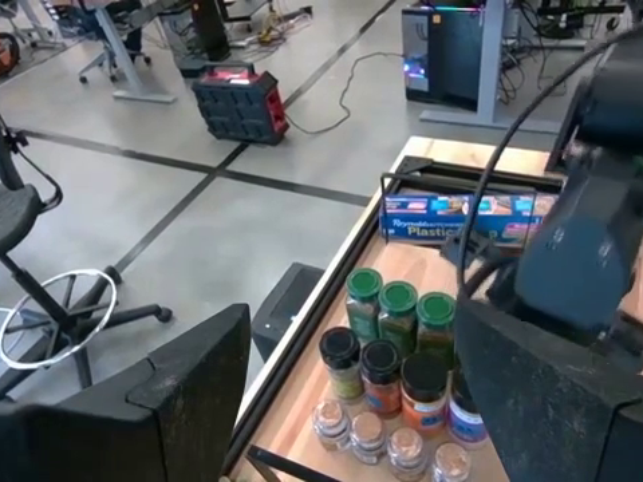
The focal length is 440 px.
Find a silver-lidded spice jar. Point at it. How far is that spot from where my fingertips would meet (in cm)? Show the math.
Where the fingertips would meet: pixel (349, 320), depth ~ 11.0 cm
Silver-lidded spice jar: pixel (367, 426), depth ~ 44.8 cm
Forward = object depth - fingertip depth = 44.8 - 11.0 = 33.8 cm
Right of the fingertips ~ 5.0 cm
Down from the fingertips ~ 16.9 cm
Straight-line distance = sqrt(forward**2 + right**2 + down**2) = sqrt(33.8**2 + 5.0**2 + 16.9**2) = 38.1 cm
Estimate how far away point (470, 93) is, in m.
2.44
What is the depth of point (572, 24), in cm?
262.9
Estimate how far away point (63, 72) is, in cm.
439.0
